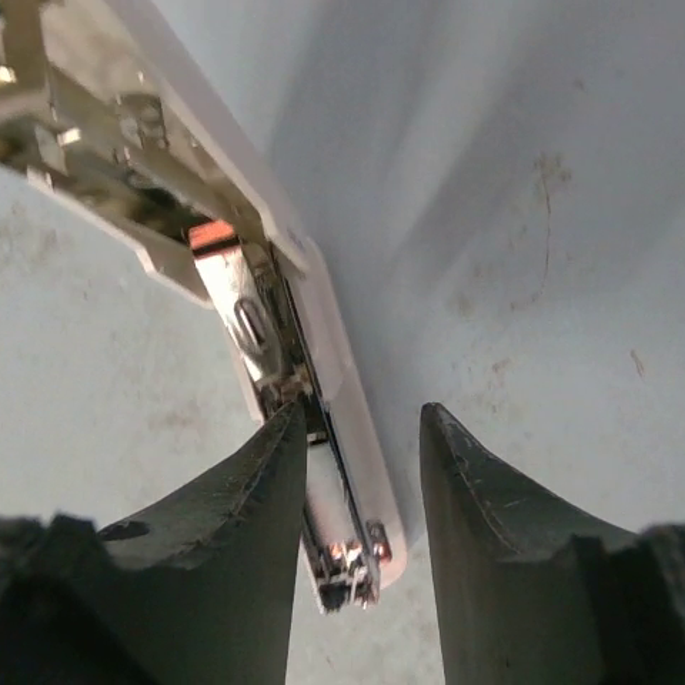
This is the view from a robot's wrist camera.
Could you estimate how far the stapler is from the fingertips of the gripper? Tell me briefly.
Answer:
Estimated at 9.6 centimeters.
